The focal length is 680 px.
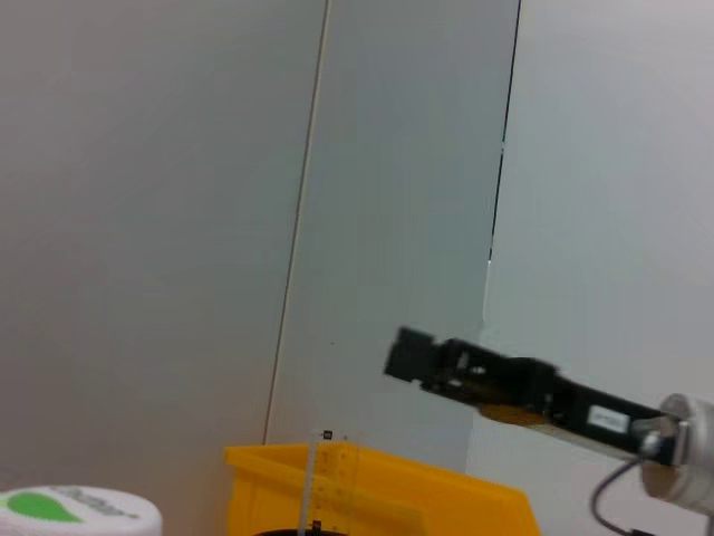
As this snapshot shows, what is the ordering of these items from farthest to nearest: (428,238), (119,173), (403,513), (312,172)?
1. (428,238)
2. (312,172)
3. (119,173)
4. (403,513)

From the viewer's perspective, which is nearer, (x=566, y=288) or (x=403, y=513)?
(x=403, y=513)

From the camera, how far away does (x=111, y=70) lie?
17.81 inches

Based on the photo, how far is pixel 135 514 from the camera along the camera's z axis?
0.124 meters

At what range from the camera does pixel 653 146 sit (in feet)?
2.768

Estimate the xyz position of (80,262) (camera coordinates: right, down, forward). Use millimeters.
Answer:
(-173, -5, 441)

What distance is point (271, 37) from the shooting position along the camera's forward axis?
0.572 metres

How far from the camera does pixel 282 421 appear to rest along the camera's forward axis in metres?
0.607

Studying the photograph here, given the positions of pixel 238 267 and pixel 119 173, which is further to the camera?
pixel 238 267

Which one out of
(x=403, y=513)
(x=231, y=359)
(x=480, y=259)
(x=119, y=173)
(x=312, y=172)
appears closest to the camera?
(x=403, y=513)

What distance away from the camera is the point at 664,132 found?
84.0cm

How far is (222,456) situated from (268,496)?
0.239 feet

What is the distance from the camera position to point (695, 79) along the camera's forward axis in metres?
0.830

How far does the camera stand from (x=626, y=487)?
0.799 metres

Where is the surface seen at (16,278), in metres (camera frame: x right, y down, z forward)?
(-0.198, 0.005, 0.408)

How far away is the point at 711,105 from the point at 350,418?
566 millimetres

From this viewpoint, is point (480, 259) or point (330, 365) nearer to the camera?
point (330, 365)

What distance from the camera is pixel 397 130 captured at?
734mm

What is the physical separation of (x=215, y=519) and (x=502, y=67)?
69.3 centimetres

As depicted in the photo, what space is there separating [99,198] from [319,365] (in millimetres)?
274

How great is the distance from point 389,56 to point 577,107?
32.0cm

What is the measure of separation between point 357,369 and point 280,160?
0.234 meters

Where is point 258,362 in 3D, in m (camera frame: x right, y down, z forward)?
(-0.078, 0.078, 0.578)
